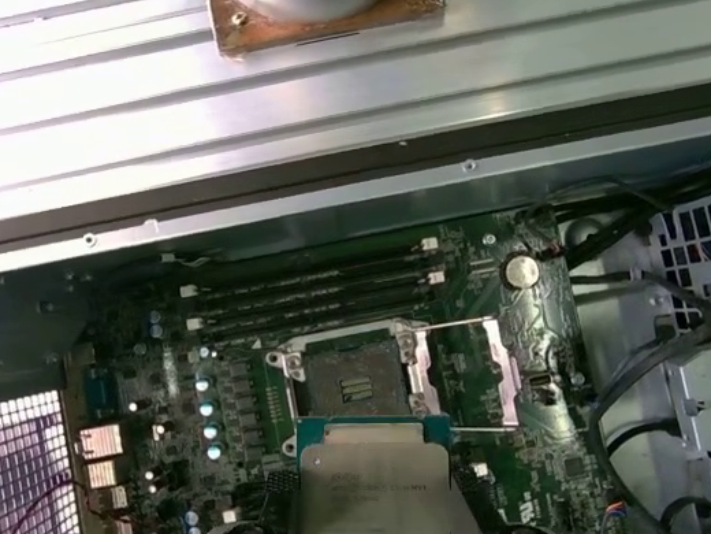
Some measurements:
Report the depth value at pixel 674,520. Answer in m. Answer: roughly 0.340 m
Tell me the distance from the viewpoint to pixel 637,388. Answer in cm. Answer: roughly 34.9 cm
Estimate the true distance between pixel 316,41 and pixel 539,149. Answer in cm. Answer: roughly 23.3 cm
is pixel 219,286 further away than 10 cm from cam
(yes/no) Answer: yes
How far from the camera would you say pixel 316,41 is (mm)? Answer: roughly 375 mm
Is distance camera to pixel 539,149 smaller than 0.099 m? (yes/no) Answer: no
